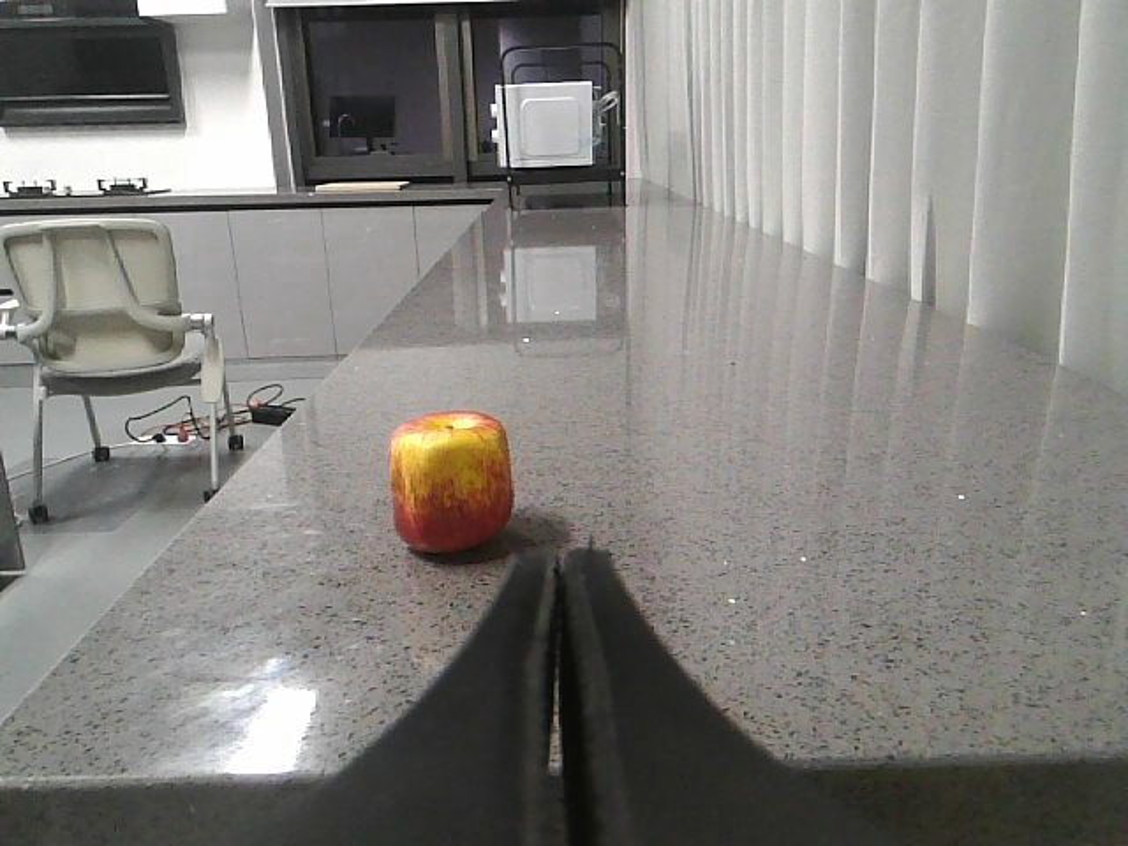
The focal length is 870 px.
**Question:** Which one is farther, camera-wise: the apple or the white microwave? Answer in JSON.
**Answer:** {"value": "white microwave"}

**Question:** In the real world, how wide is the apple in centimeters? Answer in JSON.
**Answer:** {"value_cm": 6}

**Question:** need distance the grey stone counter to the light office chair
[centimeters] Answer in JSON.
**Answer:** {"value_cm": 254}

